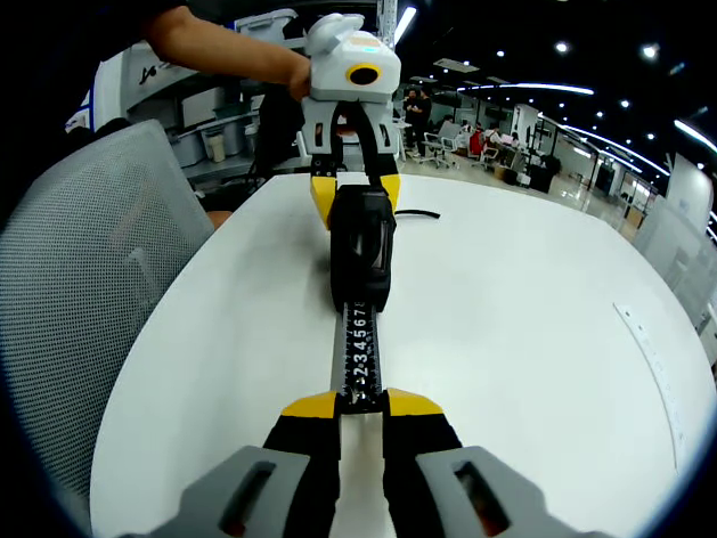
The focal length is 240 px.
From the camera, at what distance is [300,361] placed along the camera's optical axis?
0.505 ft

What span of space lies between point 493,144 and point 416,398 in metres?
5.27

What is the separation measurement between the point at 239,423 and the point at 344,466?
0.07 m

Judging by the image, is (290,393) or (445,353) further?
(445,353)

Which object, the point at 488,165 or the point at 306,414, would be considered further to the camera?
the point at 488,165

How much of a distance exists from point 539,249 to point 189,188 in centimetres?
52.7

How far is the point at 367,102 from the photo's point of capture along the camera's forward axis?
18.8 centimetres

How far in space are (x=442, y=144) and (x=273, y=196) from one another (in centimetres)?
440.2

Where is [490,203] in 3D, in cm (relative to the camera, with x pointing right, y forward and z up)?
(27.0, 43.0, 13.7)

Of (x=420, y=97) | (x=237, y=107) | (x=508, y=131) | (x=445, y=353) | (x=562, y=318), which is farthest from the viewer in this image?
(x=508, y=131)

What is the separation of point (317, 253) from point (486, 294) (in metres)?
0.18

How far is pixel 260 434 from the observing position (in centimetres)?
11.0

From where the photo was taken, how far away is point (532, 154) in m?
3.46

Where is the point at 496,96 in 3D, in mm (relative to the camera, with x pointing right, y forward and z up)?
(3250, 3964, 4203)

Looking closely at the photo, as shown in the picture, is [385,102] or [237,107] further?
[237,107]

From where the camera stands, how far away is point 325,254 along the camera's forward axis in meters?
0.26

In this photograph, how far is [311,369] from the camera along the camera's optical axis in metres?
0.15

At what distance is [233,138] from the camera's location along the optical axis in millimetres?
1074

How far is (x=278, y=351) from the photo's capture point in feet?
0.52

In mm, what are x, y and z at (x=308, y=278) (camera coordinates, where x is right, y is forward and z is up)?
(-47, 225, -9)

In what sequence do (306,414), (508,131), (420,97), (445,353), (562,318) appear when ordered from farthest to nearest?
1. (508,131)
2. (420,97)
3. (562,318)
4. (445,353)
5. (306,414)

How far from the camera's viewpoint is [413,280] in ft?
0.74

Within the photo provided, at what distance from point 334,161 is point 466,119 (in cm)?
610.3
